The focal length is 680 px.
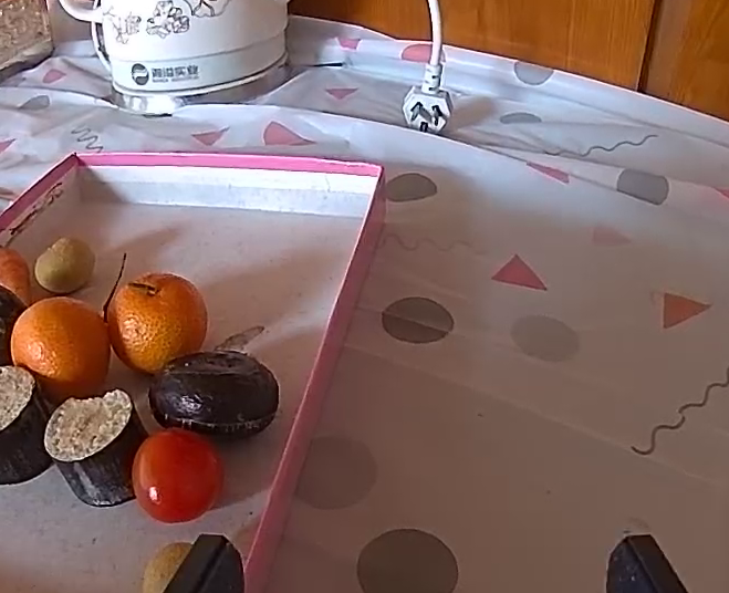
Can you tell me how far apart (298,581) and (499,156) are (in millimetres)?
276

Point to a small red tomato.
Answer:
[177, 474]

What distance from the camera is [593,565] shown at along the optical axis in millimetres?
195

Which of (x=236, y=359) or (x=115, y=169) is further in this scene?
(x=115, y=169)

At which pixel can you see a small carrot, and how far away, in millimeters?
[10,269], 289 millimeters

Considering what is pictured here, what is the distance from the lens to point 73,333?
227mm

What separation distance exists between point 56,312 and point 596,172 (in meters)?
0.297

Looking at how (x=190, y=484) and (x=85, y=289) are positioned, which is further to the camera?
(x=85, y=289)

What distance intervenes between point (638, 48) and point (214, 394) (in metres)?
0.418

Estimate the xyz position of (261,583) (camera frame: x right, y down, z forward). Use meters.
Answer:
(-0.030, 0.081, 0.180)

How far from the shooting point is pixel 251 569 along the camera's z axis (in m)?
0.163

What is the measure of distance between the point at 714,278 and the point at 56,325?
12.31 inches

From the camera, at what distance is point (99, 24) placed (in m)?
0.559

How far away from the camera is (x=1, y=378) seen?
218 mm

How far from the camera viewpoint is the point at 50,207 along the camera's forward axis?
0.348 metres

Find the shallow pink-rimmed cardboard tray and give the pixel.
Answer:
[329, 298]

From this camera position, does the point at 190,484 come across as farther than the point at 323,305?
No

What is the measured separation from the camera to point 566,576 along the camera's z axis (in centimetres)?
19.2

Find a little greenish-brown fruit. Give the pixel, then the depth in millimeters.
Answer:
(63, 263), 290 millimeters

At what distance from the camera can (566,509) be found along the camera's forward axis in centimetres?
21.3

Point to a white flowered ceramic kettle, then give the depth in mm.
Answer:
(189, 3), 448 mm

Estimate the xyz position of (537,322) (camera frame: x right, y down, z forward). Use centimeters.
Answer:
(7.6, 1.1, 29.2)
